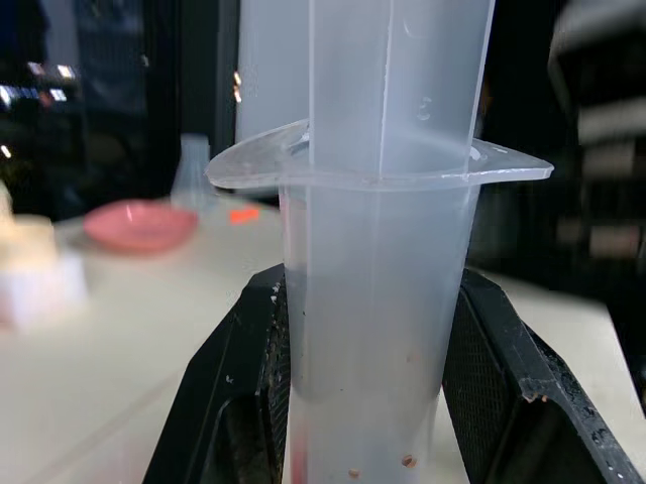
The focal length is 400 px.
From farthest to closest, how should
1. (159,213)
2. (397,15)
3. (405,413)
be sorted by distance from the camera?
(159,213) > (405,413) > (397,15)

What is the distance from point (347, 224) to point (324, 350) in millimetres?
26

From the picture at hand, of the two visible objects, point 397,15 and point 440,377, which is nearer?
point 397,15

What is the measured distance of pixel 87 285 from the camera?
45.8 centimetres

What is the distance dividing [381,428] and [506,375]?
3.2 cm

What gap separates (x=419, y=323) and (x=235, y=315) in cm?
3.4

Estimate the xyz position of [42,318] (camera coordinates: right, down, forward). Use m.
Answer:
(-0.279, 0.074, 0.393)

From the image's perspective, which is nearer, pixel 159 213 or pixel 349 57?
pixel 349 57

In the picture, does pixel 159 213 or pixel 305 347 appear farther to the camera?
pixel 159 213

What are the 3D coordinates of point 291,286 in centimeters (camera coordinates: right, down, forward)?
(-0.6, 0.8, 7.7)

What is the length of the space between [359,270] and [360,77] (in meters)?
0.032

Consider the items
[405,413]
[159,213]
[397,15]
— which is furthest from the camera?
[159,213]

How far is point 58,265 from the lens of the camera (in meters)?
0.396

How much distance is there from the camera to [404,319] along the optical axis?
0.237 ft

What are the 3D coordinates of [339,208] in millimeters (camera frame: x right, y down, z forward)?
(3, -6, 66)

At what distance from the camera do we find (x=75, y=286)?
0.418 meters

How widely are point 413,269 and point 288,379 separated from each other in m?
0.034

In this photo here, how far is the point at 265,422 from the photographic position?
0.062 meters

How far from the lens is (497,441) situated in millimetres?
62

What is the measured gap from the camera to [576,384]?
0.060 meters

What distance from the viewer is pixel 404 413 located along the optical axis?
82 mm

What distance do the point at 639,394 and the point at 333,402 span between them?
1.611 ft

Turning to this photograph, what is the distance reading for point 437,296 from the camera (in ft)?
0.238
